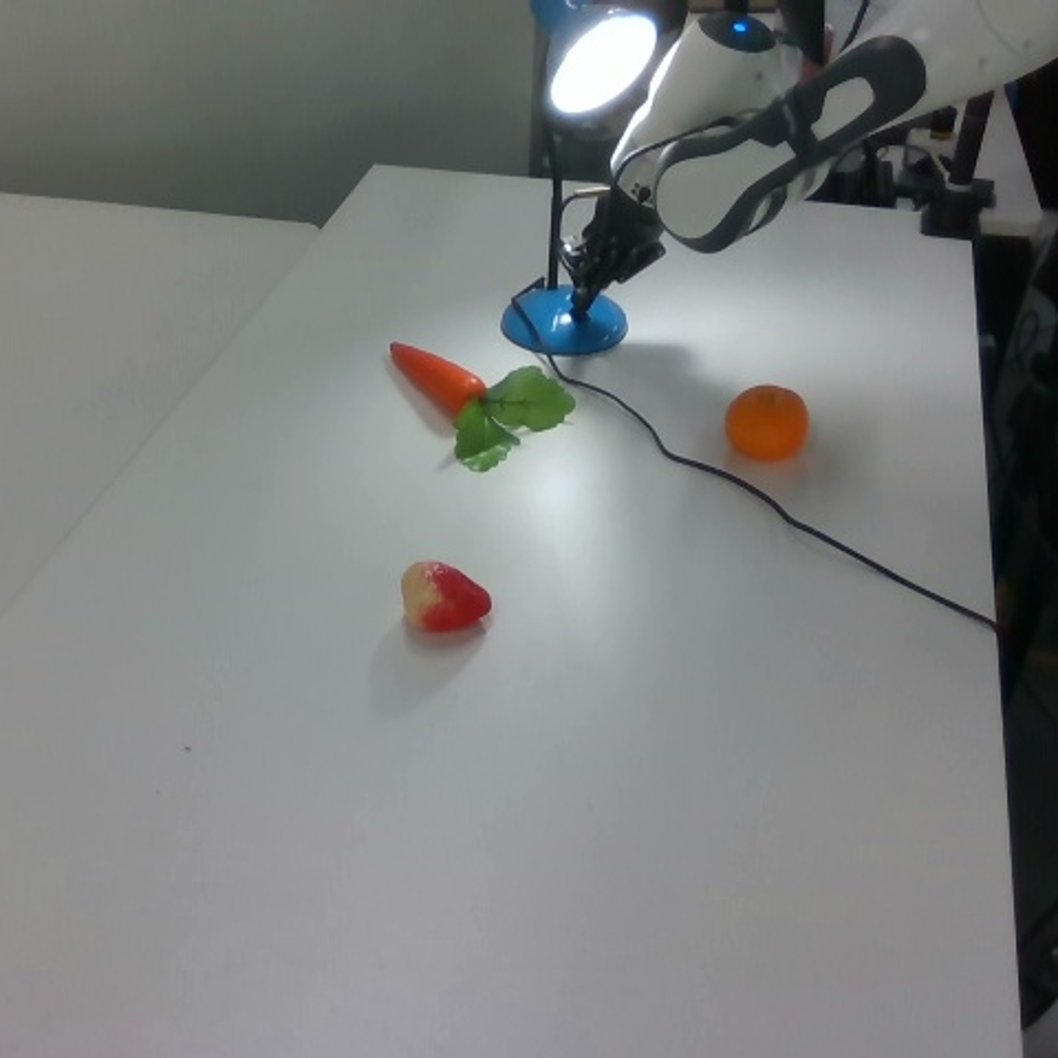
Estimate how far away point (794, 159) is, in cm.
106.1
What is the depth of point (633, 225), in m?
1.306
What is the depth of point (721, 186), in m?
1.104
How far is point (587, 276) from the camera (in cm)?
140.3
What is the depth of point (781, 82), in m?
1.159
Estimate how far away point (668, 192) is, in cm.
113.5
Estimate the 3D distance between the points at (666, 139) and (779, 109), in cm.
17.6
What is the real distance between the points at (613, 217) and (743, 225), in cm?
21.1
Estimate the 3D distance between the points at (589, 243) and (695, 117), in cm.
18.7
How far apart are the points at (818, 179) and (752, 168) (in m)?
0.133
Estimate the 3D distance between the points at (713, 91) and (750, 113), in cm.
3.8
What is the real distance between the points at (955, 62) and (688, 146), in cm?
21.8
